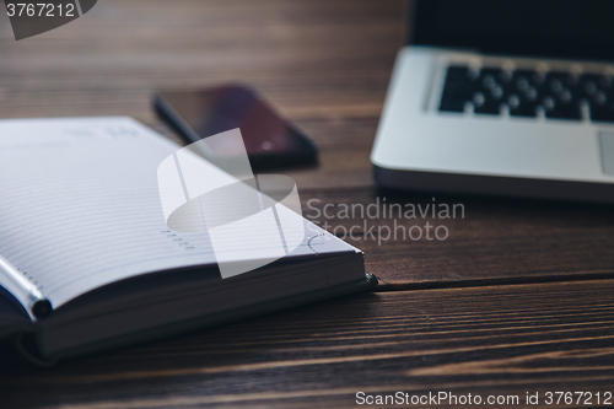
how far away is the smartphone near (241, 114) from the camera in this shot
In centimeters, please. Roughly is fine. around 60 cm
